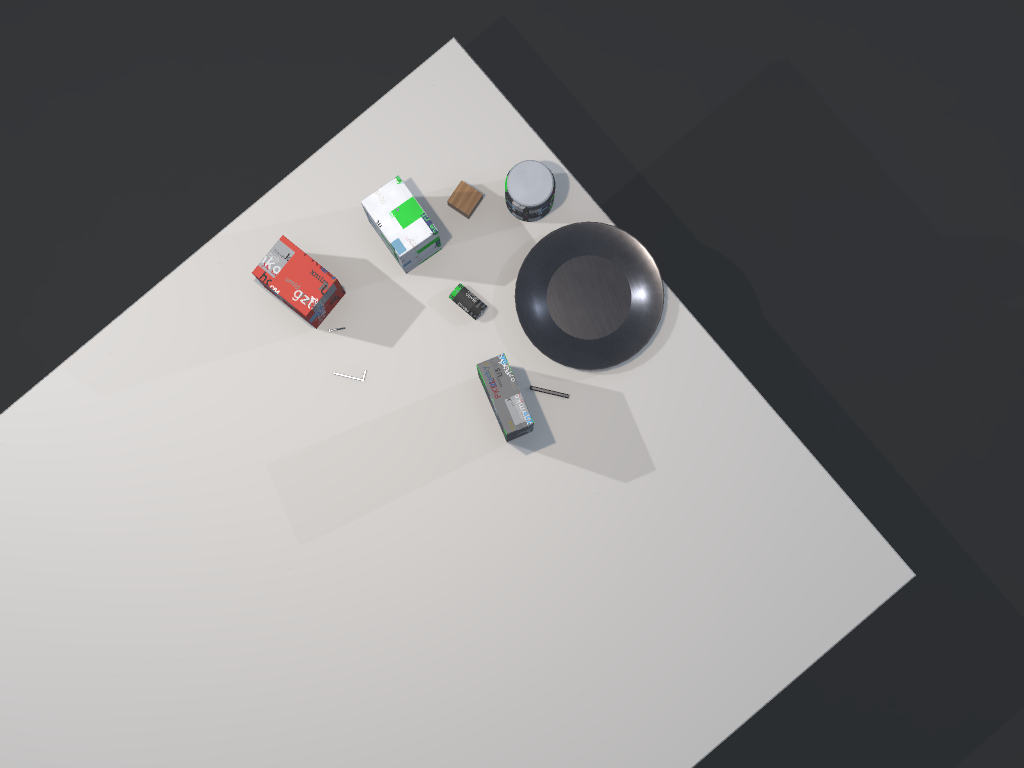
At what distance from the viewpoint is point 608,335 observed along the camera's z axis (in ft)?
10.15

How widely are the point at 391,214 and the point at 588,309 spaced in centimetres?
33.5

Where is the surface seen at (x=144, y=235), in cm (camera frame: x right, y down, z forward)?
(-64.8, -26.2, 388.3)

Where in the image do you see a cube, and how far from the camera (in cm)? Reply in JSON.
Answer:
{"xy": [465, 199], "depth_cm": 307.8}

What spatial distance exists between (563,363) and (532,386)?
2.21 inches

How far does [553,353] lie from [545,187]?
0.24 m

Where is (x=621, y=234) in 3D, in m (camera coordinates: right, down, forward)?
(0.154, -0.210, 3.089)

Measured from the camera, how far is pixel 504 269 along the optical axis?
122.30 inches

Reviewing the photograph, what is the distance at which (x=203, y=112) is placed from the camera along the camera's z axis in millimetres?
3901

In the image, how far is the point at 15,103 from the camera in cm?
390.3

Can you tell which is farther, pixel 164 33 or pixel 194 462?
pixel 164 33

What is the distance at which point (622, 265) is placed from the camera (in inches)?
122.07

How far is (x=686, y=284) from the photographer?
3875 millimetres

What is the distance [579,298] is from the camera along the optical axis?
3.10m

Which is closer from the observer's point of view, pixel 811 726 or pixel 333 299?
pixel 333 299

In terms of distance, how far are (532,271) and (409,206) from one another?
0.24 m

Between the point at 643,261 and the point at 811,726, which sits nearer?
the point at 643,261

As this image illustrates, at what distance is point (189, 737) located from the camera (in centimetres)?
305.3
